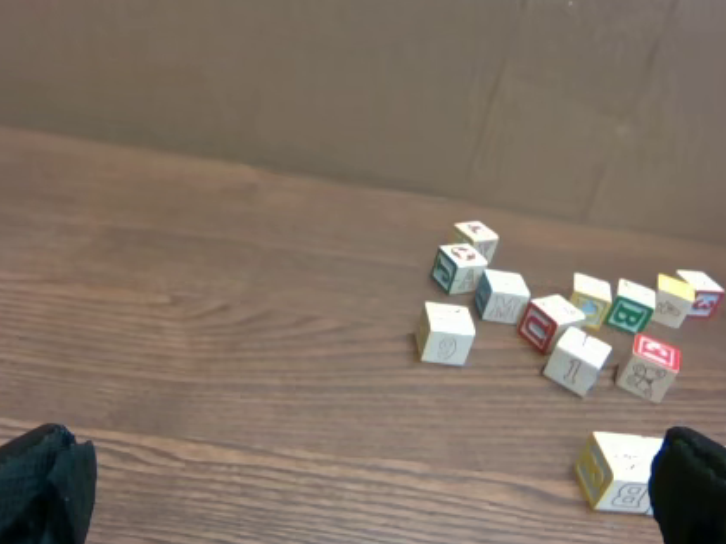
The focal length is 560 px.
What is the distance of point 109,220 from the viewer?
455 millimetres

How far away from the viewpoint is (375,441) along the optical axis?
0.312 metres

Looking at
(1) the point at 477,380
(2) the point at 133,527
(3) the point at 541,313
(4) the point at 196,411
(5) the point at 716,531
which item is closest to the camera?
(5) the point at 716,531

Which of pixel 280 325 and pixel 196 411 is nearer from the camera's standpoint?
pixel 196 411

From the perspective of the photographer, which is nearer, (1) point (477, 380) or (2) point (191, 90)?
(1) point (477, 380)

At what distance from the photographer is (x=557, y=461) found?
0.325 m

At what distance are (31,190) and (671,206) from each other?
657mm

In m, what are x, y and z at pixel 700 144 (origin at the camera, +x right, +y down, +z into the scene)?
(0.362, -0.137, 0.600)

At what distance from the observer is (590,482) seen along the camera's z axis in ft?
1.002

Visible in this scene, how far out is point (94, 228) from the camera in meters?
0.438

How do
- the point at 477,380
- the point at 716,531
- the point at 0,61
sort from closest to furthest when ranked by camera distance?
the point at 716,531
the point at 477,380
the point at 0,61

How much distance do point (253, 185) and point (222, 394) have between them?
28.9 centimetres

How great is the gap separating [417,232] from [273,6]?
25.6 cm

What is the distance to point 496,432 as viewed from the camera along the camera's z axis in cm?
33.5

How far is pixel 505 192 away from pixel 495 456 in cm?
37.5

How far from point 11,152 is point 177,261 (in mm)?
244

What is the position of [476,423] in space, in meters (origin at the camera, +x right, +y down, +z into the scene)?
(0.068, 0.091, 0.339)

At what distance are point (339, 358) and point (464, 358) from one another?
0.272ft

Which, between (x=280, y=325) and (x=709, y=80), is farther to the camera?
(x=709, y=80)

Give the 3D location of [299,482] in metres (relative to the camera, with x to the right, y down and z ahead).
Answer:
(-0.032, 0.105, 0.280)

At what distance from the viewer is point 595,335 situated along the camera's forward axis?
446mm

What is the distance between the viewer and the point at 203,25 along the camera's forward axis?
536mm

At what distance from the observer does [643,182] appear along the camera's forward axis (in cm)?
62.3
